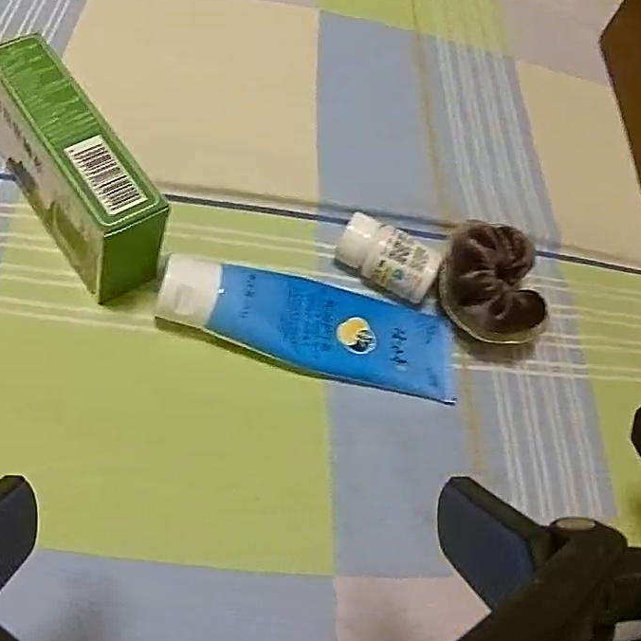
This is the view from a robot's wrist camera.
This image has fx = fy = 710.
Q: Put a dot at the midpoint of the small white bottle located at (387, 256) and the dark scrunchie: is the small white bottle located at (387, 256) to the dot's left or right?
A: Left.
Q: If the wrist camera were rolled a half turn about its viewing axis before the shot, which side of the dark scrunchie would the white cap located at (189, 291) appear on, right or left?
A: Right.
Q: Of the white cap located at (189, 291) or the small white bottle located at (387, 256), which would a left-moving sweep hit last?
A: The white cap.
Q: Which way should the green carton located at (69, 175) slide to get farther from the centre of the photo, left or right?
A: Left.
